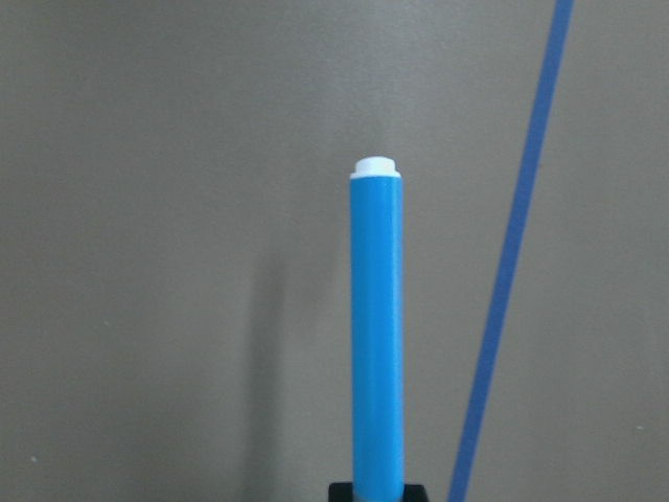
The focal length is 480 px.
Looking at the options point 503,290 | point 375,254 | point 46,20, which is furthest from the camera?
point 503,290

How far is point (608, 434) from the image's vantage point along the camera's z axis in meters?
0.272

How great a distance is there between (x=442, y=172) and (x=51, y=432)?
0.744ft

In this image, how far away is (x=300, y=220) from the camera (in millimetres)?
239

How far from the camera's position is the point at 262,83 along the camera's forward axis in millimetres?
234

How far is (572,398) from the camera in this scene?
26.7cm

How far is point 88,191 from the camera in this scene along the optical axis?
223mm

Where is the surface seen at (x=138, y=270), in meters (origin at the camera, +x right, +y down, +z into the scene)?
(-0.092, 0.010, 0.227)

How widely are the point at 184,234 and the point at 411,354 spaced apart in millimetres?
129

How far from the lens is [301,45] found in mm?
236

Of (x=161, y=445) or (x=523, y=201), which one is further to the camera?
(x=523, y=201)

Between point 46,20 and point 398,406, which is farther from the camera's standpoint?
point 46,20

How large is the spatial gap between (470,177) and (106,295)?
190mm

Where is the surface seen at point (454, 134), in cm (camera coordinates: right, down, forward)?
(6.2, -6.0, 25.0)

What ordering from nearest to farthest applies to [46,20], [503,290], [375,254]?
[375,254] → [46,20] → [503,290]

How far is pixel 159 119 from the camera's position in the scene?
227 mm

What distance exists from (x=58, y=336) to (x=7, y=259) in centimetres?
4.1

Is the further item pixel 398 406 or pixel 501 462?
pixel 501 462

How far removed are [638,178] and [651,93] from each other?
4.8cm

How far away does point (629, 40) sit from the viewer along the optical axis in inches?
10.42

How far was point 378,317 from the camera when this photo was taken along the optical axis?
0.424 feet

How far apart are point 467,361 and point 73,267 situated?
201 millimetres

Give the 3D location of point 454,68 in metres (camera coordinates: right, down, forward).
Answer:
(0.062, -0.093, 0.249)
